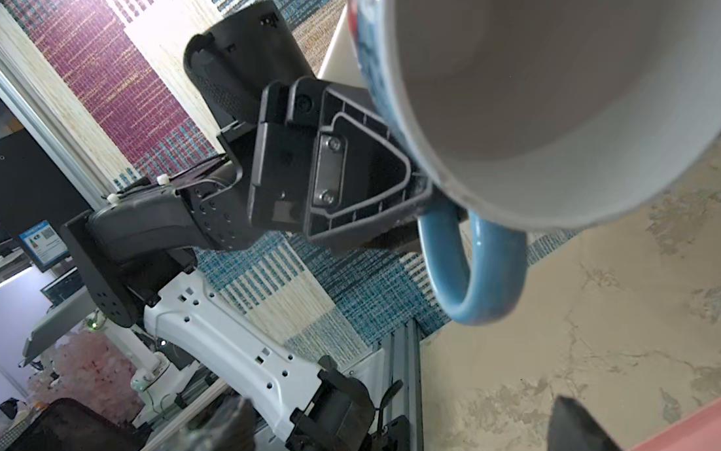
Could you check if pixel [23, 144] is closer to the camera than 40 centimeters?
No.
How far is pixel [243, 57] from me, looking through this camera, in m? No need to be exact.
Roughly 0.26 meters from the viewpoint.
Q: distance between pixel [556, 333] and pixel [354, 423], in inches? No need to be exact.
That's roughly 10 inches.
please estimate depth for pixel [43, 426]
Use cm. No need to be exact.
Close to 190 centimeters.
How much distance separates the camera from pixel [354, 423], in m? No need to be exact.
Somewhere near 0.49 meters.
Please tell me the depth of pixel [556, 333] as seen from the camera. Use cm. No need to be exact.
Somewhere near 54 centimeters.
